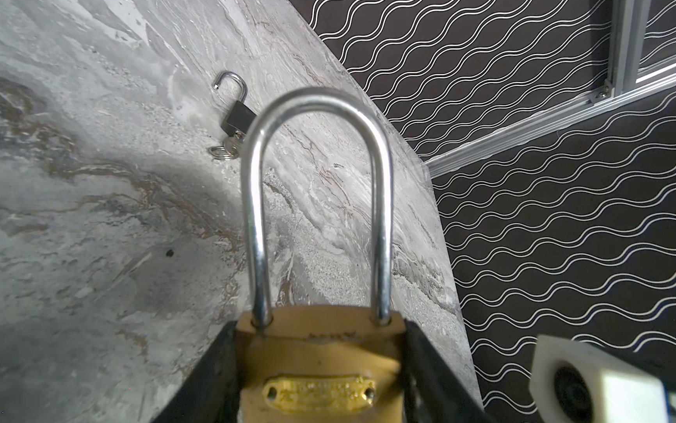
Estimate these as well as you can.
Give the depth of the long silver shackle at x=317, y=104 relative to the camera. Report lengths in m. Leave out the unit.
0.068
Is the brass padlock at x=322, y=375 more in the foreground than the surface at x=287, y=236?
yes
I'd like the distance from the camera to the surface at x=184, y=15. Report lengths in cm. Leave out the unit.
19.8
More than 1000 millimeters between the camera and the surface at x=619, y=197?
no
